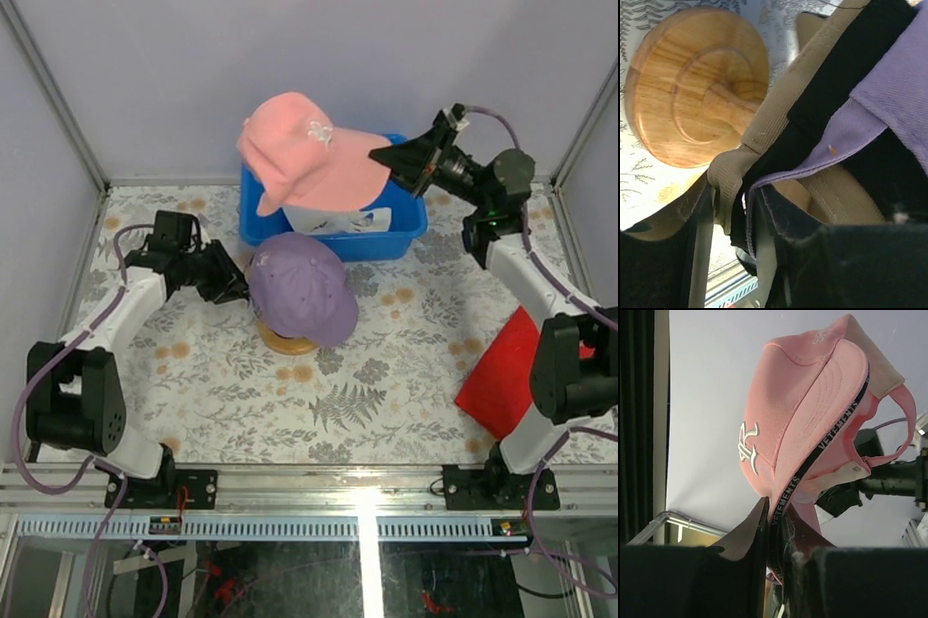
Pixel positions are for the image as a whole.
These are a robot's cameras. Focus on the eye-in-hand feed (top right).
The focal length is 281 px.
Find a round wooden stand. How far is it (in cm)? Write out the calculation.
Location: (695, 95)
Endpoints: (653, 156), (735, 13)
Size in pixels = √((735 - 653)² + (156 - 13)²) = 165 px
Physical size ≈ 14.5 cm
Distance = focal length × physical size / size in pixels = 281 × 14.5 / 165 = 24.7 cm
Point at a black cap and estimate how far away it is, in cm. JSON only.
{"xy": [859, 49], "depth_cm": 13.1}
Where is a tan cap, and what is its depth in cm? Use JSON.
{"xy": [824, 56], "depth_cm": 13.5}
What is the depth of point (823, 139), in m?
0.127
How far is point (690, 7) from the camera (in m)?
0.235
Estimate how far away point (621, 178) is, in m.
0.261
